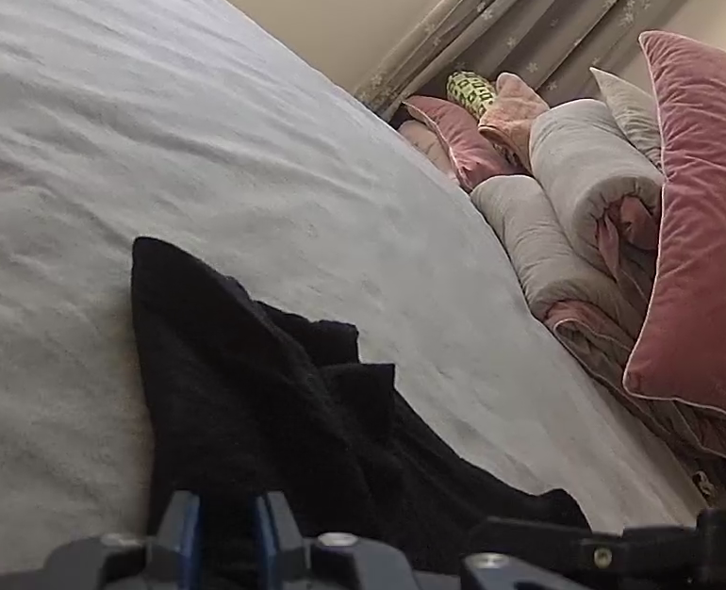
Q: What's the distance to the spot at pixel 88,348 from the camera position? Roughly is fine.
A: 18 cm
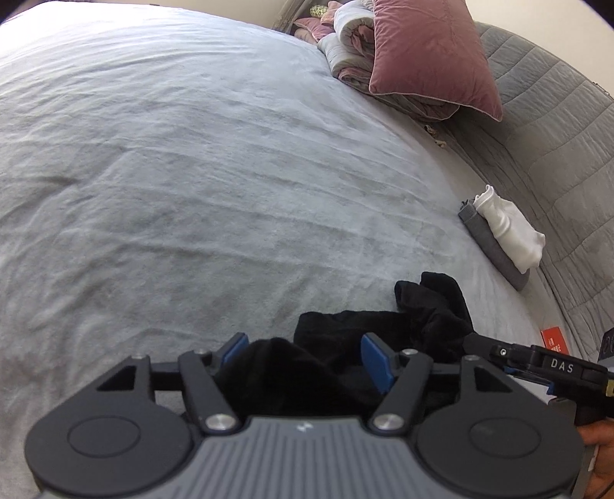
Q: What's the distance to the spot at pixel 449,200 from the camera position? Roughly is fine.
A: 52 cm
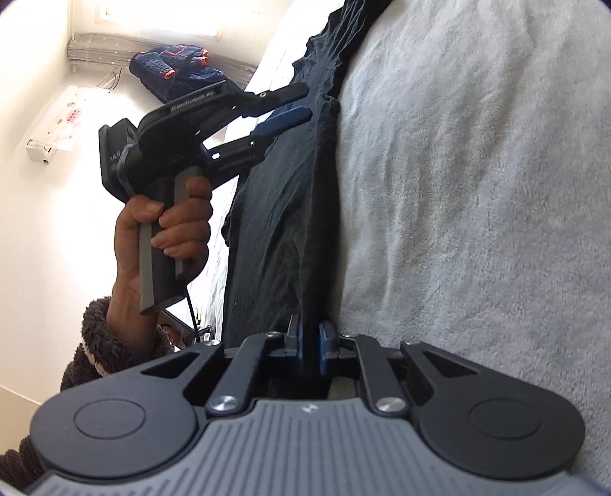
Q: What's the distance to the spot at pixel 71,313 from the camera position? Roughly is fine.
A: 150 cm
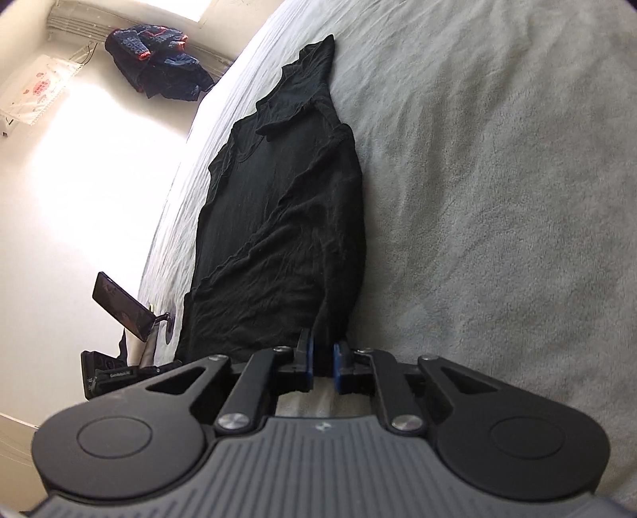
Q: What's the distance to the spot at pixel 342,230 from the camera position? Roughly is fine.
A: 17 cm
